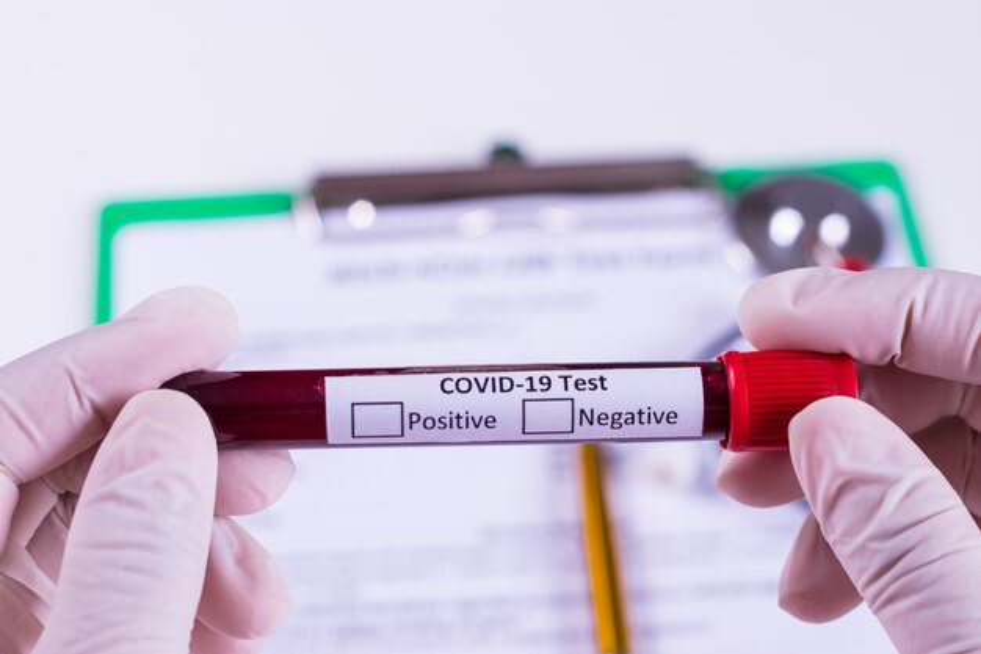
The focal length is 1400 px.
Seen from the camera, which is farther off, the spot at column 793, row 247 or the test tube at column 522, row 403?

Of the pair the spot at column 793, row 247 and the test tube at column 522, row 403, the one farther out is the spot at column 793, row 247.

Seen from the camera, which is farther off, the red tube cap at column 779, row 392 or the spot at column 38, row 217?

Of the pair the red tube cap at column 779, row 392 and the spot at column 38, row 217, the one farther out is the spot at column 38, row 217.

What's the camera's distance to the white label on test tube at column 516, row 405? No need to be exact.

From the lens, the white label on test tube at column 516, row 405 is about 22 centimeters away.

How far is the spot at column 196, row 352 from me, looking through this camera? No need to be exact.

From where the picture was taken, the spot at column 196, row 352 is about 23 centimeters away.

Find the distance between the spot at column 14, row 548 and the camera. No need to be exact.

From the viewpoint of this photo, the spot at column 14, row 548 is 24 centimeters away.

Estimate the distance that separates the white label on test tube at column 516, row 405 and the red tube cap at column 779, row 392. No need to be exact.

Measured in 3D, the distance from the white label on test tube at column 516, row 405 to the red tube cap at column 779, row 392 is 4 centimeters.

